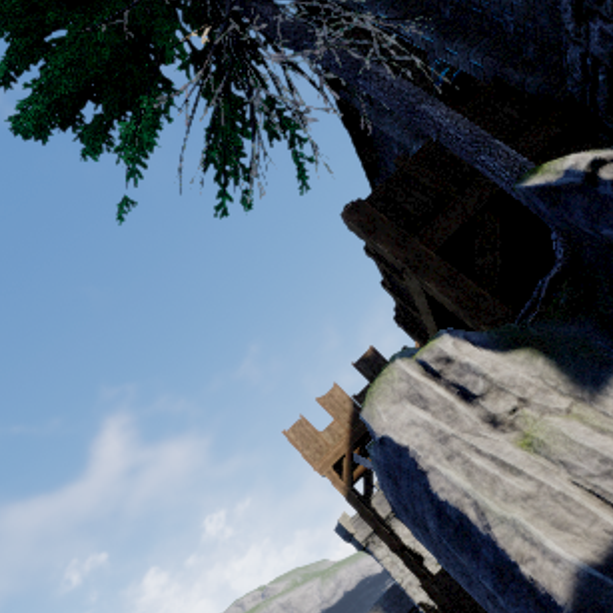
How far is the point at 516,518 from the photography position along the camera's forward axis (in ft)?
9.47

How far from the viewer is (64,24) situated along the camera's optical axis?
23.1ft

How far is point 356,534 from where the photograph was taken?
56.2 m

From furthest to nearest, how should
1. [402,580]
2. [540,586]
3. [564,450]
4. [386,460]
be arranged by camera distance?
[402,580], [386,460], [564,450], [540,586]

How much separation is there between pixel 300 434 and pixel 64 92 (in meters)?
20.2

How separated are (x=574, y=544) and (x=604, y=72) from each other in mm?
5655

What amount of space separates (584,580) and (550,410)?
3.59 ft

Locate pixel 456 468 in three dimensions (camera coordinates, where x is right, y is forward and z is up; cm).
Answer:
(82, 336, -87)

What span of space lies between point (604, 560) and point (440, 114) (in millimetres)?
3697

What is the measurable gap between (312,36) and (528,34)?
3.67 meters

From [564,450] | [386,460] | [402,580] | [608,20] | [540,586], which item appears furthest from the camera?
[402,580]

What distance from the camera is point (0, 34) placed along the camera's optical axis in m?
9.24

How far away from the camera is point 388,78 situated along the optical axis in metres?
5.50

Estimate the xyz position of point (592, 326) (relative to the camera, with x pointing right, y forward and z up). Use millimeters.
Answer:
(1832, 3924, -132)

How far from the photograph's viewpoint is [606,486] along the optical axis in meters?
2.87

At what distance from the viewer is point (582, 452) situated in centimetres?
305

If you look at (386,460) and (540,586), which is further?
(386,460)

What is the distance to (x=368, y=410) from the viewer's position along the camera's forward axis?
13.7ft

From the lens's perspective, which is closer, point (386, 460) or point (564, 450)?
point (564, 450)

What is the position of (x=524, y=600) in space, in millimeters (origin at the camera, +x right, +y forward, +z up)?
(985, 2766, -1317)

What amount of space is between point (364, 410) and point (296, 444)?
21.9 m

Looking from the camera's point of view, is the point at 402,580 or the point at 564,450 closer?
the point at 564,450

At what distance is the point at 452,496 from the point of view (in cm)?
327
